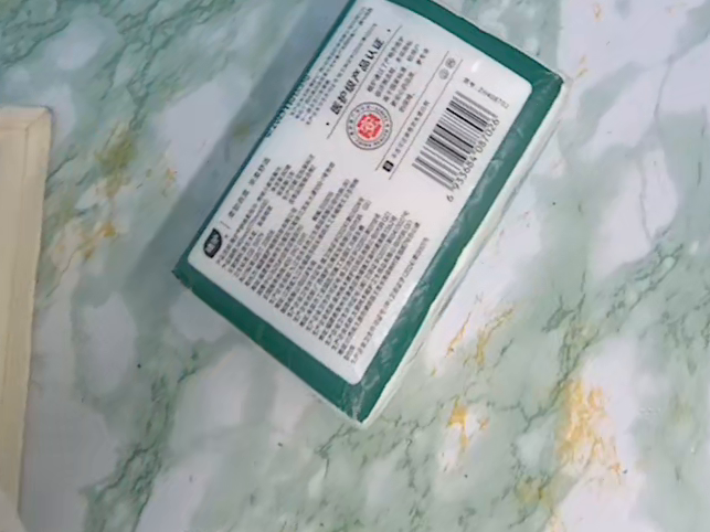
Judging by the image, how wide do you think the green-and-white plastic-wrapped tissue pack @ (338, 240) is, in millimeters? ~88 mm
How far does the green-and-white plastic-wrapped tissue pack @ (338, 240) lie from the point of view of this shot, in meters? ~0.269 m
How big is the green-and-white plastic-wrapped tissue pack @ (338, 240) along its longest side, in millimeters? ~135 mm
